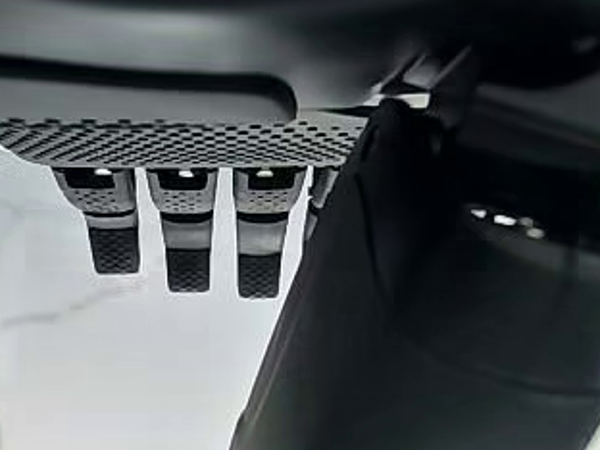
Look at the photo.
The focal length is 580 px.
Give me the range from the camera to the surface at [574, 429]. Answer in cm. The depth is 7.1 cm.
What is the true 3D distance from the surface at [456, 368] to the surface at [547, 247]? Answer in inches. About 0.7 in apart.
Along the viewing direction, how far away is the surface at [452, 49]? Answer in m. It's 0.064 m away.
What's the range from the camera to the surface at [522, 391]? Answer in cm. That's 6.8 cm.
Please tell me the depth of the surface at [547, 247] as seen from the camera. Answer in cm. It's about 6.1 cm away.
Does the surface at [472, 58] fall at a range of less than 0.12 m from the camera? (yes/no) Yes.
